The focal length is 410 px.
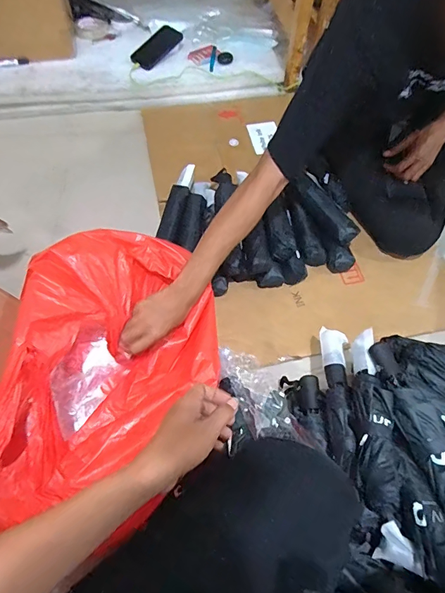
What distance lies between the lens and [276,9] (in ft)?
4.035

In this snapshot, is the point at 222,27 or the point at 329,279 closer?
the point at 329,279

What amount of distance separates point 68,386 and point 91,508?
1.241ft

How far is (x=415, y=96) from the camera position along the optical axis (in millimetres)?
882

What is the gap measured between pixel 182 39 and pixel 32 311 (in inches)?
40.33

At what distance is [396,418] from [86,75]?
1.190 metres

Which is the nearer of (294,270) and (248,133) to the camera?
(294,270)

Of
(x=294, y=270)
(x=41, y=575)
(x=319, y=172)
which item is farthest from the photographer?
(x=319, y=172)

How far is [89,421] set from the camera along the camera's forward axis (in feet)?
2.242

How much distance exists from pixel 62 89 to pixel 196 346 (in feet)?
2.889

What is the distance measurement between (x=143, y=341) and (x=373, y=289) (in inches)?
20.97

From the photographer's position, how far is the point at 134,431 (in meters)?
0.634

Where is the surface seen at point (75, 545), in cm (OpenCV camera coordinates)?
(-14.0, 23.7, 38.6)

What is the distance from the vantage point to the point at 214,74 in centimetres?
121.4

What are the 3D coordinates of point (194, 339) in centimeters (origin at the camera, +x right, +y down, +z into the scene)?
(-5.1, 7.9, 73.9)

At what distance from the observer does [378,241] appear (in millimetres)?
953

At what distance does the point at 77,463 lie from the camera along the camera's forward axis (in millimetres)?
626

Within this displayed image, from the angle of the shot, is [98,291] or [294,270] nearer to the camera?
[98,291]

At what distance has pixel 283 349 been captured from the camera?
0.846 meters

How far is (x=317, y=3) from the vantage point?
1.063m

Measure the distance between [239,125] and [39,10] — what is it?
2.078 feet

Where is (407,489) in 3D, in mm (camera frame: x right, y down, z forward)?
(260, 271, 571)

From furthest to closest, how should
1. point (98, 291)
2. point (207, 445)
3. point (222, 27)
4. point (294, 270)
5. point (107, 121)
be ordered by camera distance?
point (222, 27), point (107, 121), point (294, 270), point (98, 291), point (207, 445)
